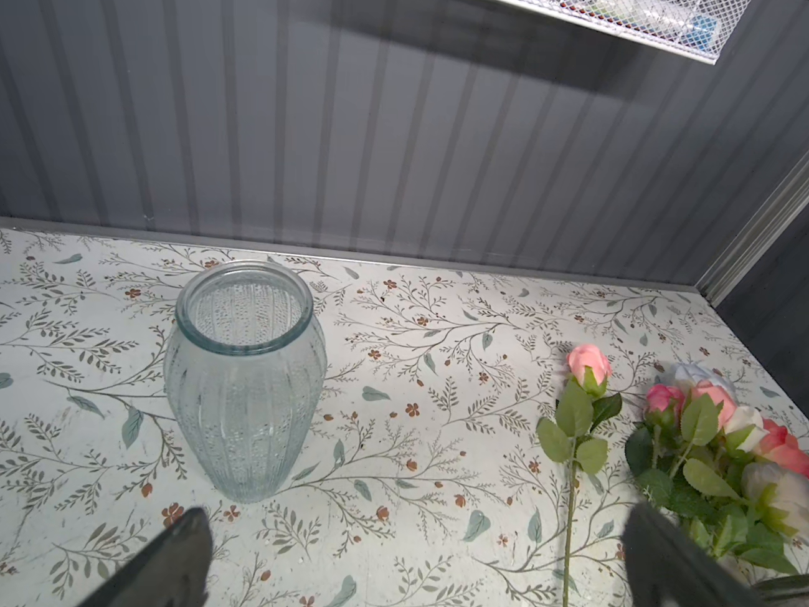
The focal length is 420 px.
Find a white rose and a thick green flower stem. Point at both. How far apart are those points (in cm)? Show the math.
White rose: pixel (796, 511), depth ≈ 43.1 cm
Thick green flower stem: pixel (572, 459), depth ≈ 45.2 cm
Gap across the image ≈ 22.8 cm
Depth gap = 45.2 - 43.1 = 2.1 cm
Total distance = sqrt(gap across the image^2 + depth gap^2) = sqrt(22.8^2 + 2.1^2) = 22.9 cm
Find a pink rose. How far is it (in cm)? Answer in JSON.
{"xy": [780, 449], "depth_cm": 48.7}
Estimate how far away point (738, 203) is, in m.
0.724
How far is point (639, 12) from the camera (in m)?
0.418
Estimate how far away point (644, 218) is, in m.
0.716
